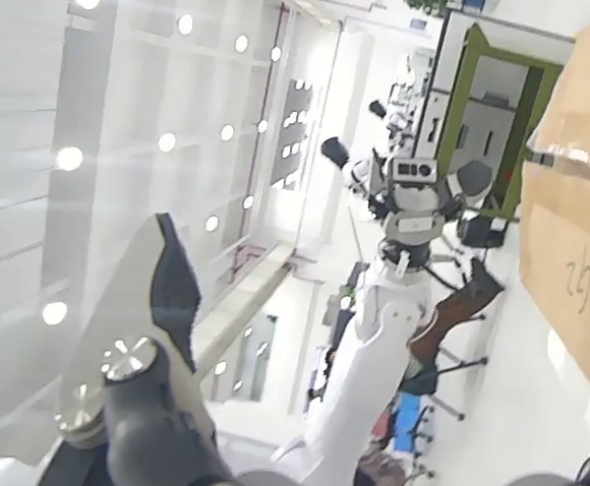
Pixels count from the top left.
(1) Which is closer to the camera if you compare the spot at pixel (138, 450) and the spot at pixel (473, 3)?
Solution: The spot at pixel (138, 450)
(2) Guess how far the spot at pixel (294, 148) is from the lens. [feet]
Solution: 23.5 feet
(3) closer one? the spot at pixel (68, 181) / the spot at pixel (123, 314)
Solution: The spot at pixel (123, 314)
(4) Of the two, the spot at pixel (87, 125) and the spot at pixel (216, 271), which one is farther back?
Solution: The spot at pixel (216, 271)
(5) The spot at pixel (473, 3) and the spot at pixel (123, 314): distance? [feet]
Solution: 21.1 feet
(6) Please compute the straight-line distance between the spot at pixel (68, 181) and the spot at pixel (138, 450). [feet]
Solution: 17.6 feet
